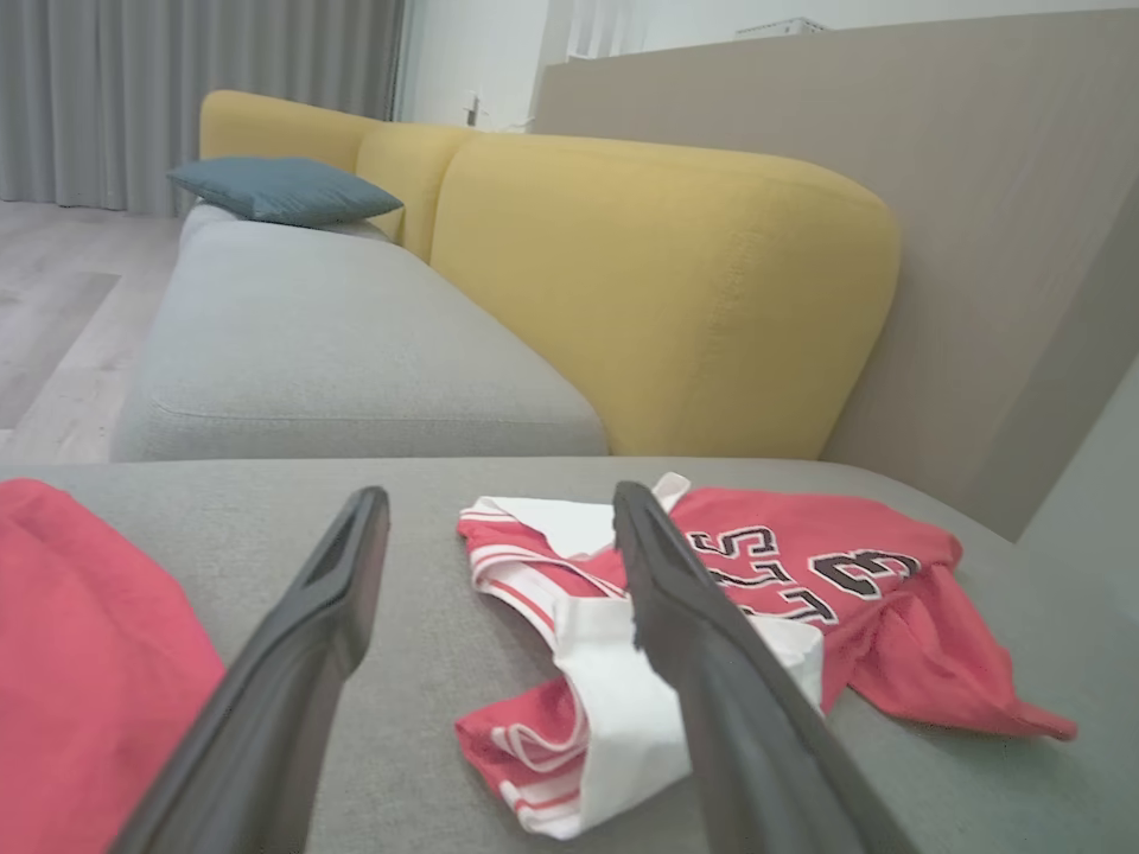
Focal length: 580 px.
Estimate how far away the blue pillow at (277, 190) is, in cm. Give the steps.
True size ≈ 56.7 cm
Edge pixels: (184, 189), (388, 193)
Size in the image = sqrt((388 - 184)^2 + (193 - 189)^2) = 204 px
Distance = focal length * true size / size in the image = 580 * 56.7 / 204 = 161.2 cm
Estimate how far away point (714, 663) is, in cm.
6.9
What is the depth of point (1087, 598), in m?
0.485
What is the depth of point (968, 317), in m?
0.695
